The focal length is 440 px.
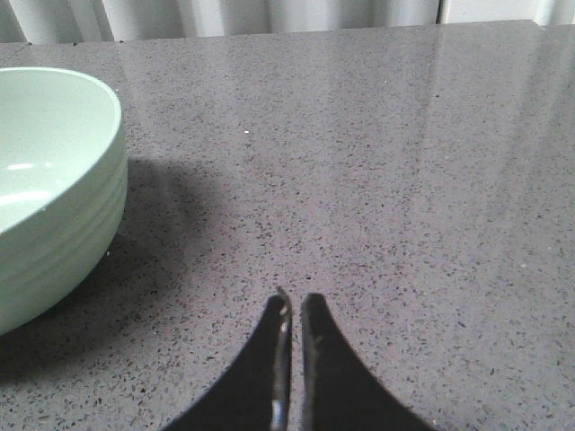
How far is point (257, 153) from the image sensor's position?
375 millimetres

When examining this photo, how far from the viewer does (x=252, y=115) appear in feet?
1.40

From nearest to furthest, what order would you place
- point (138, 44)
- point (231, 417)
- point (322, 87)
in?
point (231, 417)
point (322, 87)
point (138, 44)

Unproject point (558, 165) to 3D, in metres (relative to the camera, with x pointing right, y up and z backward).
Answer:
(0.204, 0.031, -0.338)

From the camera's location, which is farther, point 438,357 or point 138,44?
point 138,44

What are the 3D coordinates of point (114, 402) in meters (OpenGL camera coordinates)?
(-0.086, -0.096, -0.217)

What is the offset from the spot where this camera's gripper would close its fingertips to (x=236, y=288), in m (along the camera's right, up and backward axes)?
(-0.033, -0.018, -0.148)

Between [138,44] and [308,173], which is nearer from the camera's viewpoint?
[308,173]

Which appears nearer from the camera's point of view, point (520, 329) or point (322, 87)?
point (520, 329)

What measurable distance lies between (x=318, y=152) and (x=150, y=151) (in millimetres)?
148

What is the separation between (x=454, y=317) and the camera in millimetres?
242

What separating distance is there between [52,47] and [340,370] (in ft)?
2.17

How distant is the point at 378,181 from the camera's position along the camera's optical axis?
0.34m

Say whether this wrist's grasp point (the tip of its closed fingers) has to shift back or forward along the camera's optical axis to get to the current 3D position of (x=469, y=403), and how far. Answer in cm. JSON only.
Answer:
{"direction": "forward", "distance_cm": 8.9}

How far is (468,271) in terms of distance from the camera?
265 millimetres

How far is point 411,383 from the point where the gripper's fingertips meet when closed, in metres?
0.13

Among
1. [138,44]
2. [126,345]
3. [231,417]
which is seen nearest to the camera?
[231,417]

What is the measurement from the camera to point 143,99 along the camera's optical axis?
18.29 inches

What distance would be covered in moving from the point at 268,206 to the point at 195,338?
0.11 m

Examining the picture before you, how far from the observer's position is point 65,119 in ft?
0.99

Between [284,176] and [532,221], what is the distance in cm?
17.7

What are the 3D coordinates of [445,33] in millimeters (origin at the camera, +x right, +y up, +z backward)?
(192, 215, -553)

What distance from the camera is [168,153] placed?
382 mm

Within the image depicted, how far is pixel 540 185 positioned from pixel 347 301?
177 millimetres

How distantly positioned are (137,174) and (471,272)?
0.26m

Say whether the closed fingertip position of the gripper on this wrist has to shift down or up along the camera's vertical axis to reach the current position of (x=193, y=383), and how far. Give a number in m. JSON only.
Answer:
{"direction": "down", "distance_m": 0.057}

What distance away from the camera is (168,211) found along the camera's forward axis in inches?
12.74
